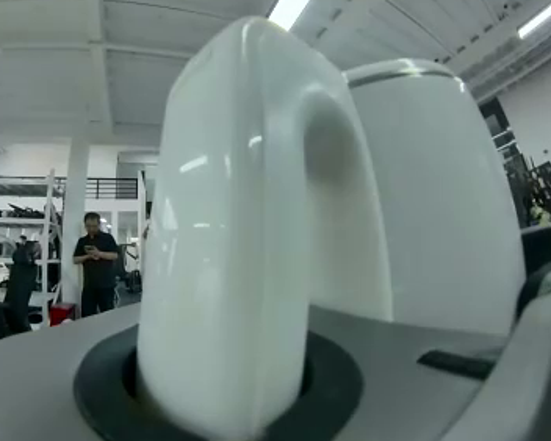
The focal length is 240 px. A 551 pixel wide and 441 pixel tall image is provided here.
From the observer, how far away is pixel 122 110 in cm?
216.2

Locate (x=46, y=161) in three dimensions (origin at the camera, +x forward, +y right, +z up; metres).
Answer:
(3.733, -5.389, 1.226)

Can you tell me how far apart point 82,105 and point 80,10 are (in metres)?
1.308

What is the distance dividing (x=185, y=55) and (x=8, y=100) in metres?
2.162

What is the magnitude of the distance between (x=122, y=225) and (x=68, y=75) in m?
5.526

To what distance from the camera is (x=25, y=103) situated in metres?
1.415

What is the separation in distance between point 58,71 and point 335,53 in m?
2.691

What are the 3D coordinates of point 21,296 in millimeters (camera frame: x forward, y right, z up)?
(1057, -1740, -672)

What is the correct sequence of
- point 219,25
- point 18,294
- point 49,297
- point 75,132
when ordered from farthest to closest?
point 75,132 > point 49,297 > point 219,25 > point 18,294

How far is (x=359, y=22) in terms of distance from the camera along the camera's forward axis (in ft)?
5.163

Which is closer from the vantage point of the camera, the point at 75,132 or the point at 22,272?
the point at 22,272

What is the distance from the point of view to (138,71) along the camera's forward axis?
1.668 m

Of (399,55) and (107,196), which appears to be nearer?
(399,55)

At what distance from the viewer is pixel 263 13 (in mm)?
1434

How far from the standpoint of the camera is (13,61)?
2.936 feet

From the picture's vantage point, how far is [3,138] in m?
1.549

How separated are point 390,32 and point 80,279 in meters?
4.132

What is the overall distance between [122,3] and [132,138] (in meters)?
1.828

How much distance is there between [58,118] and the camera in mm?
1870

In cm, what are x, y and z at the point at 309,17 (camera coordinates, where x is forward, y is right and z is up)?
(157.6, 39.4, 164.4)

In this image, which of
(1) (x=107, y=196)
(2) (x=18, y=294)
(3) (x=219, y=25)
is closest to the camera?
(2) (x=18, y=294)

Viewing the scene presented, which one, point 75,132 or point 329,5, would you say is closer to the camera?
point 329,5

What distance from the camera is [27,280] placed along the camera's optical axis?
1136mm
